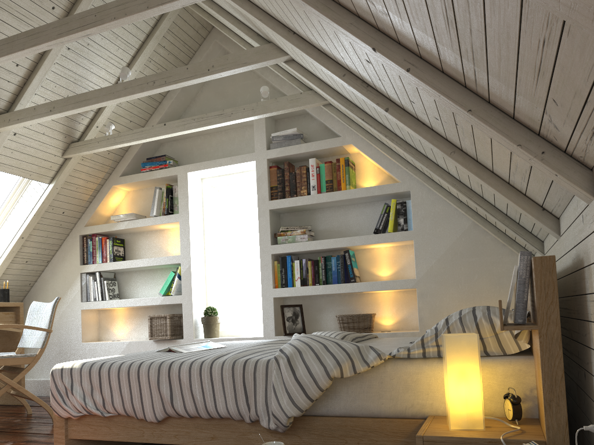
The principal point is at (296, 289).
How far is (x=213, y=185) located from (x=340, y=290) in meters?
1.51

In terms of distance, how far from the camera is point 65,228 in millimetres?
4406

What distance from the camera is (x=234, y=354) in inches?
73.3

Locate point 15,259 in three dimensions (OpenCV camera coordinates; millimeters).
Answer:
(-2340, -245, 4247)

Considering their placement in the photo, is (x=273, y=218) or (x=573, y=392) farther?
(x=273, y=218)

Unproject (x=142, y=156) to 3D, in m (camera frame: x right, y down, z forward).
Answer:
(-1.31, -1.13, 4.33)

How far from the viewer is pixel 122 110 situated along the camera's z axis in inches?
155

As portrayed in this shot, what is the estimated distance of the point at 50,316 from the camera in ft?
10.5

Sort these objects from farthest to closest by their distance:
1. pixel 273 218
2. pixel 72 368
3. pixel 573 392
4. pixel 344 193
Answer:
pixel 273 218, pixel 344 193, pixel 72 368, pixel 573 392

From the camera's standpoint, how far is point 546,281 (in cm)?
121

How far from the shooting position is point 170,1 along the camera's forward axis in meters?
2.05

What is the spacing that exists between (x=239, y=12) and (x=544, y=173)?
1912 millimetres

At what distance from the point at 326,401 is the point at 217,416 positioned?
15.5 inches

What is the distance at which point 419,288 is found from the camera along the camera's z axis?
336cm

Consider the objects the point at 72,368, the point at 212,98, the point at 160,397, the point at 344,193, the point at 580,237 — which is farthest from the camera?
the point at 212,98

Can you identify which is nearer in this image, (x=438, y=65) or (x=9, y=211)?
(x=438, y=65)

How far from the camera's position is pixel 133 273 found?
4.47 m

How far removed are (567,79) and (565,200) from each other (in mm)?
649

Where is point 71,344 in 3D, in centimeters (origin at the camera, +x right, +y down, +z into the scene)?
(-196, 49, 444)

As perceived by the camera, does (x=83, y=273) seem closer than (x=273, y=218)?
No

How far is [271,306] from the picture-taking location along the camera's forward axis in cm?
375

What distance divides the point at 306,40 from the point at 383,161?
1685 mm

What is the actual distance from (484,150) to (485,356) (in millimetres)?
605
